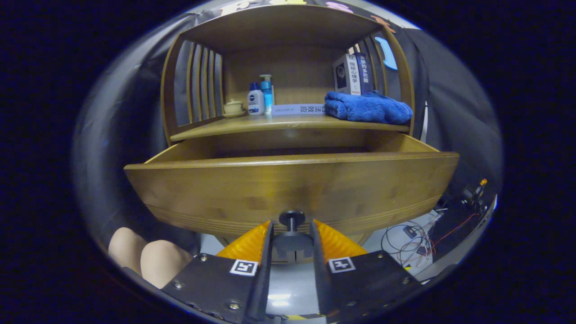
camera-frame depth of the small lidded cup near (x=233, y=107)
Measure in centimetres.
Roughly 44.9 centimeters.

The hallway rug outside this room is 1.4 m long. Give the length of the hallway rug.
1.4 m

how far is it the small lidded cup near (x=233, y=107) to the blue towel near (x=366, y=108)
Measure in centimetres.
Around 42.8 centimeters.

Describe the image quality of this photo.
It is a strongly distorted fisheye view with dark corners and somewhat soft detail.

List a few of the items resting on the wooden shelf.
Blue cloth, bottles, lidded cup, books

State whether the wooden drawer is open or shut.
Open

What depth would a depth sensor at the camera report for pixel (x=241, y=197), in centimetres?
I'd estimate 14.4 centimeters.

